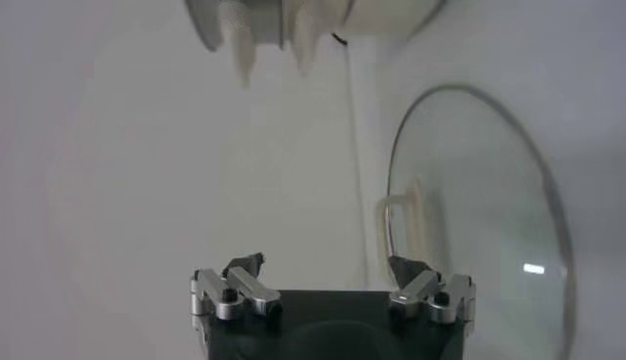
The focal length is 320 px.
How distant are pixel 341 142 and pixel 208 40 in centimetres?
36.3

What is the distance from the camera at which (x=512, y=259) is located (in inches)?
9.65

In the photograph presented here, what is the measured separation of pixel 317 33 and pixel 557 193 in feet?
0.69

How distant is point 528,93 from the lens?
213 mm

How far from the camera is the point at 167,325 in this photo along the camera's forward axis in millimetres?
578

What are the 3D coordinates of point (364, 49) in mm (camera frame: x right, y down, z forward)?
(79, -208, 506)

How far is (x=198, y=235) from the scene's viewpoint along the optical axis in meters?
0.58

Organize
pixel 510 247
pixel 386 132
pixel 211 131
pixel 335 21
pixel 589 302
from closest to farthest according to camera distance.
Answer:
1. pixel 589 302
2. pixel 510 247
3. pixel 335 21
4. pixel 386 132
5. pixel 211 131

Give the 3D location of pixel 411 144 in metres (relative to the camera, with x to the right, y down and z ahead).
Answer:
(0.117, -0.045, 0.387)

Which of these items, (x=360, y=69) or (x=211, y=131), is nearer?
(x=360, y=69)

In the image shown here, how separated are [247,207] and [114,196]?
235 millimetres

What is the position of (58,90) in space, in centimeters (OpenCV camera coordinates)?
(-44.6, -15.8, 55.4)

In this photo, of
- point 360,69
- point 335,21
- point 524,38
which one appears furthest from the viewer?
point 360,69

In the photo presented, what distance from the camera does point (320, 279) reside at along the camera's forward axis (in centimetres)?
60.8

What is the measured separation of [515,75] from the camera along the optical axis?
0.22 m

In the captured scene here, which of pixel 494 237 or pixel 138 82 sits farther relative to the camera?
pixel 138 82

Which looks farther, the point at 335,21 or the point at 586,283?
the point at 335,21

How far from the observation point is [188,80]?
0.58 metres

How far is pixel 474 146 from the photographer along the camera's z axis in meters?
0.27

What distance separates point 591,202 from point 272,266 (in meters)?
0.50

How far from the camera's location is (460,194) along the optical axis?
30.1 cm

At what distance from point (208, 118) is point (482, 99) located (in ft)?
1.53

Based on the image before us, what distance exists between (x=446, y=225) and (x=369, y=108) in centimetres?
25.3
